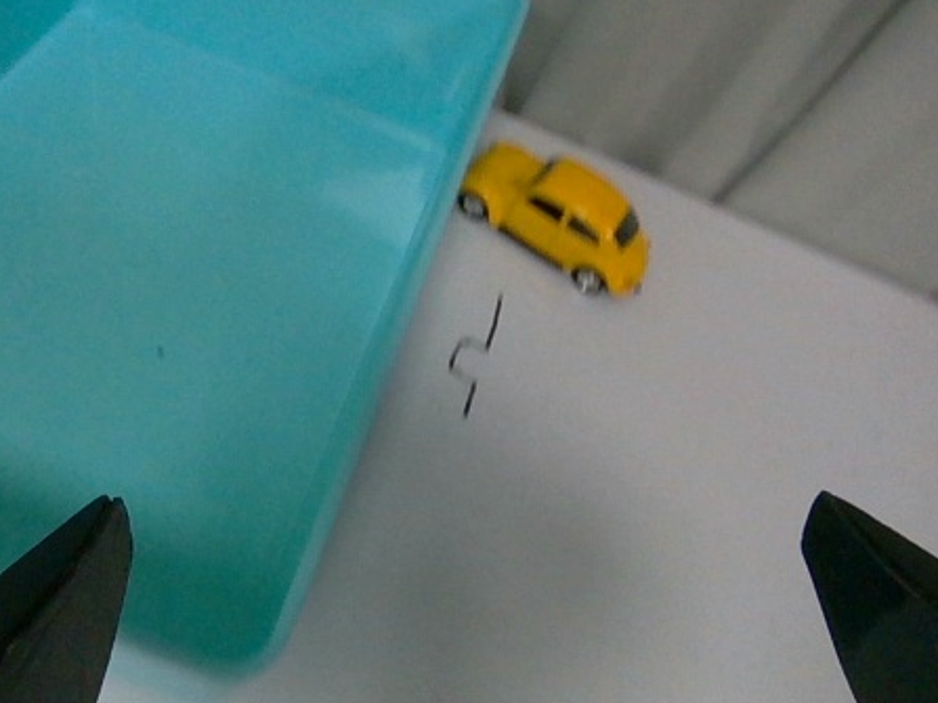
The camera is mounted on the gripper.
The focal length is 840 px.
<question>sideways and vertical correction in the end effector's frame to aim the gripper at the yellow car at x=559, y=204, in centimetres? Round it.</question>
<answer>The sideways and vertical offset from the gripper's axis to the yellow car at x=559, y=204 is 8 cm to the right and 8 cm down.</answer>
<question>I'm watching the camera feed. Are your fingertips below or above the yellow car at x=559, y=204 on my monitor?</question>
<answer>In the photo, the fingertips are below the yellow car at x=559, y=204.</answer>
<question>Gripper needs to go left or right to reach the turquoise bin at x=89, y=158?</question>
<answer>Should be left.</answer>
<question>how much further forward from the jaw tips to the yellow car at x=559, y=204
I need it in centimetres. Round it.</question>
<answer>Still 30 cm.</answer>
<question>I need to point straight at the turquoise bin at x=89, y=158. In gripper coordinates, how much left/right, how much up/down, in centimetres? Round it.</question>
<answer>Shift 15 cm to the left and 6 cm down.</answer>
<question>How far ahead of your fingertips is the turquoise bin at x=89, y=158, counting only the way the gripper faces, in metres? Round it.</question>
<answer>About 0.31 m.</answer>
